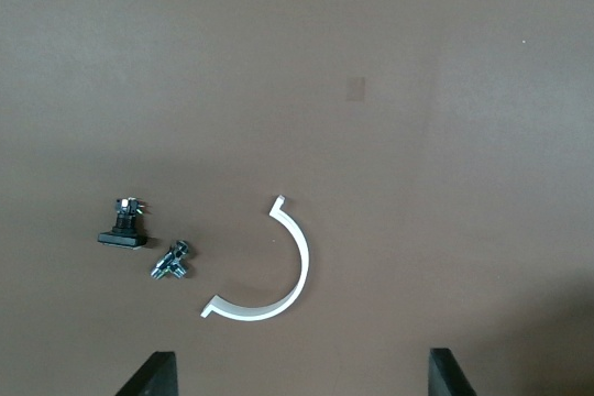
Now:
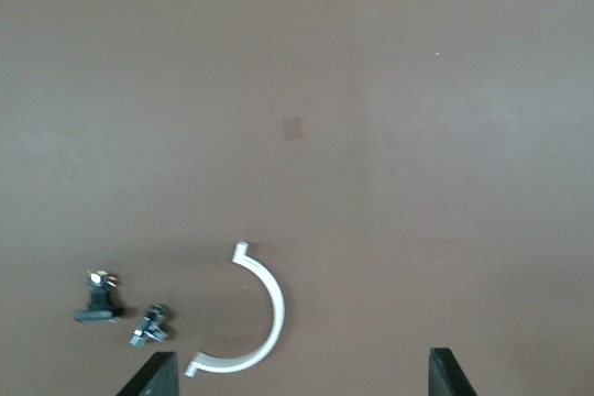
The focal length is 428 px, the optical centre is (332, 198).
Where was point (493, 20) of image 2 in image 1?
[591, 16]
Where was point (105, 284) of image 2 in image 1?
[133, 211]
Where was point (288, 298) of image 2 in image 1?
[315, 261]
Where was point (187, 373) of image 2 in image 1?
[202, 314]
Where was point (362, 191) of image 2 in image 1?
[412, 169]
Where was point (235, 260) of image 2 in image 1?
[270, 213]
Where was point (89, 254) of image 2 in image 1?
[121, 176]
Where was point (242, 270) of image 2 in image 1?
[275, 223]
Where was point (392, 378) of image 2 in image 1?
[399, 356]
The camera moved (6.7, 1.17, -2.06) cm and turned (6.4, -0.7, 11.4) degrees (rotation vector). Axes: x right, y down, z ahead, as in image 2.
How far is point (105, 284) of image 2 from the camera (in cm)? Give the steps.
Same point in image 1: (133, 211)
Lens distortion: small
Corrected for the turn = (133, 211) rotated by (-6.4, 0.7, -11.4) degrees = (148, 298)
Parallax in x = 148 − 105 = 43 px
Pixels from centre = 148 − 332 = -184 px
Depth = (focal length × move right − pixels from centre × move ahead) ÷ parallax = (428 × 6.7 − (-184) × (-2.06)) ÷ 43 = (2867.6 − 379.04) ÷ 43 = 2488.56 ÷ 43 = 57.9 cm
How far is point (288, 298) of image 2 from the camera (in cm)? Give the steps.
Same point in image 1: (315, 261)
Lens distortion: small
Corrected for the turn = (315, 261) rotated by (-6.4, 0.7, -11.4) degrees = (338, 312)
Parallax in x = 338 − 288 = 50 px
Pixels from centre = 338 − 332 = 6 px
Depth = (focal length × move right − pixels from centre × move ahead) ÷ parallax = (428 × 6.7 − 6 × (-2.06)) ÷ 50 = (2867.6 − (-12.36)) ÷ 50 = 2879.96 ÷ 50 = 57.6 cm
